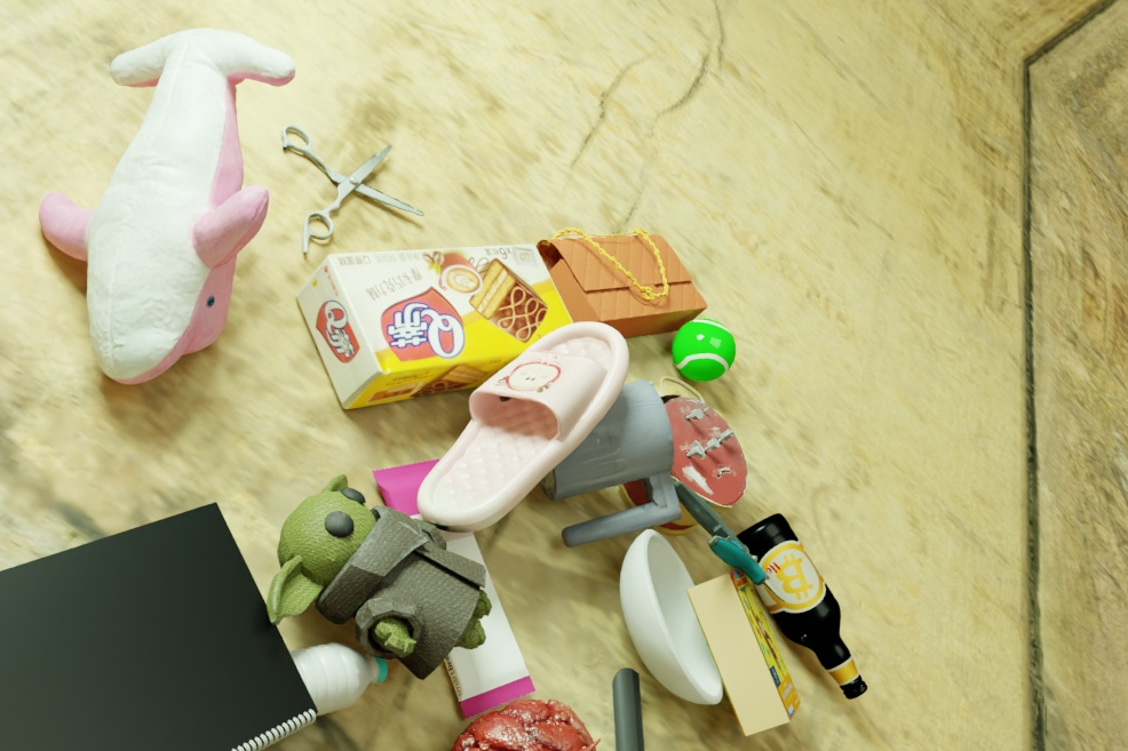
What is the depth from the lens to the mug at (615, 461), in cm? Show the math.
Opposite edges: (625, 385), (660, 525)
Physical size across the view ≈ 12.1 cm
Size in pixels = √((660 - 625)² + (525 - 385)²) = 144 px
Focal length ≈ 1050 px
Distance from the camera = focal length · physical size / size in pixels = 1050 · 12.1 / 144 = 88.2 cm
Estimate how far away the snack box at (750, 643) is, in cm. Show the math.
Opposite edges: (717, 577), (777, 726)
Physical size across the view ≈ 13.8 cm
Size in pixels = √((777 - 717)² + (726 - 577)²) = 161 px
Distance from the camera = focal length · physical size / size in pixels = 1050 · 13.8 / 161 = 90.0 cm
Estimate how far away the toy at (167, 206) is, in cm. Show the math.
Opposite edges: (237, 33), (107, 376)
Physical size across the view ≈ 26.1 cm
Size in pixels = √((237 - 107)² + (376 - 33)²) = 367 px
Distance from the camera = focal length · physical size / size in pixels = 1050 · 26.1 / 367 = 74.7 cm
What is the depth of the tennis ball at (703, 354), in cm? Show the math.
Opposite edges: (670, 349), (736, 349)
Physical size across the view ≈ 6.8 cm
Size in pixels = 736 - 670 = 66 px
Distance from the camera = focal length · physical size / size in pixels = 1050 · 6.8 / 66 = 108.2 cm
